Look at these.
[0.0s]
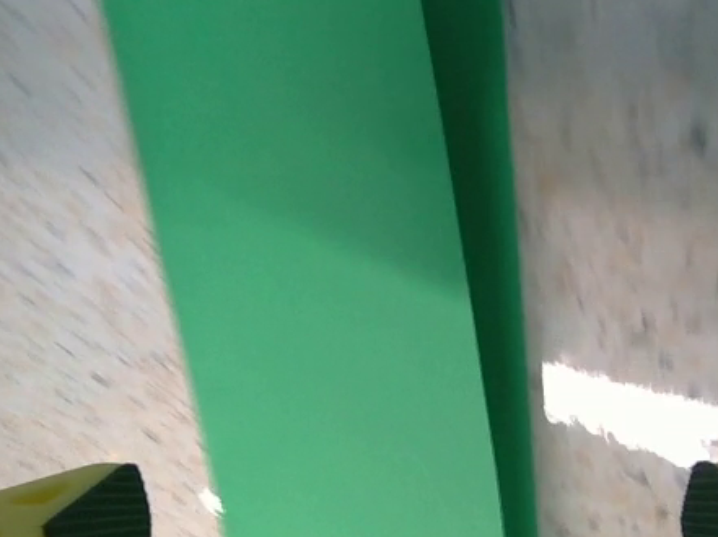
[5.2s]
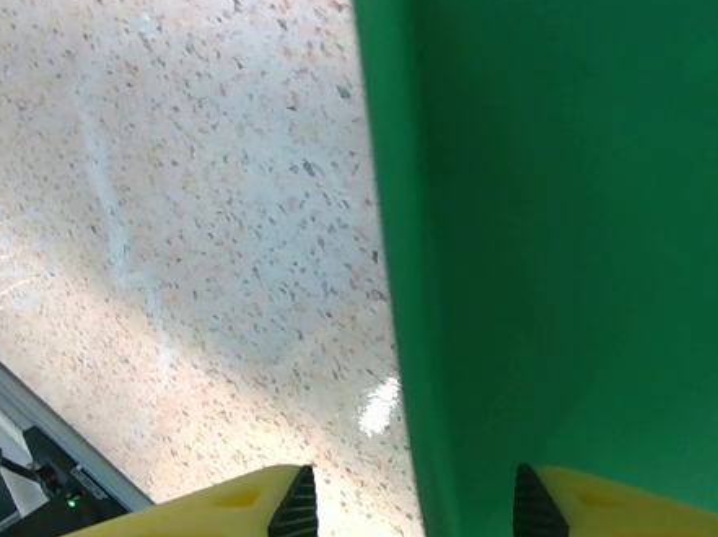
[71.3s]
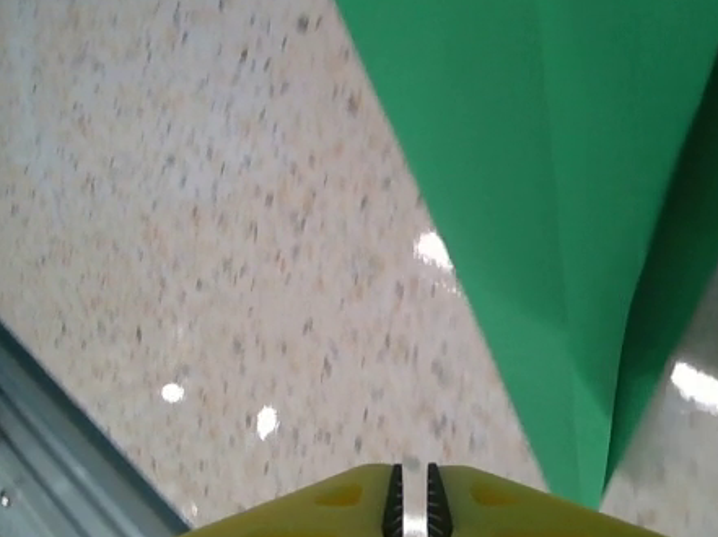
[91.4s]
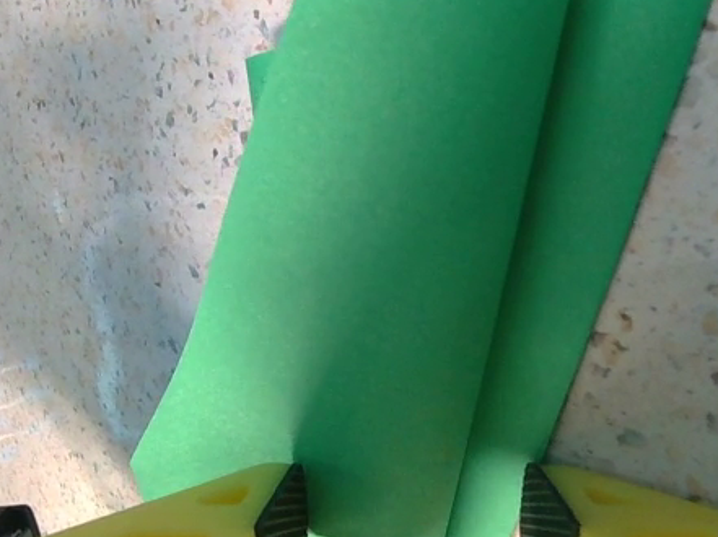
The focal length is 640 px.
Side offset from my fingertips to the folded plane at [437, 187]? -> 0.2 cm right.
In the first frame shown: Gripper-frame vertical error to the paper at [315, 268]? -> 0.4 cm up.
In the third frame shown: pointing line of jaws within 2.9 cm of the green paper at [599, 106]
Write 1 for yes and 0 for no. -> 0
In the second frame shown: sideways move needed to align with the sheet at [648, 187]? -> 4.1 cm right.
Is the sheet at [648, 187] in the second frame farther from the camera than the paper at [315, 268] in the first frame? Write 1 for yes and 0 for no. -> 0
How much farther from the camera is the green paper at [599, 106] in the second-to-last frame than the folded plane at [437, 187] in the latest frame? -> 3.8 cm.
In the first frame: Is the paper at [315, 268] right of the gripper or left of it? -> Left.
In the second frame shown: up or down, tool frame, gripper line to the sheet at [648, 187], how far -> 3.4 cm up.
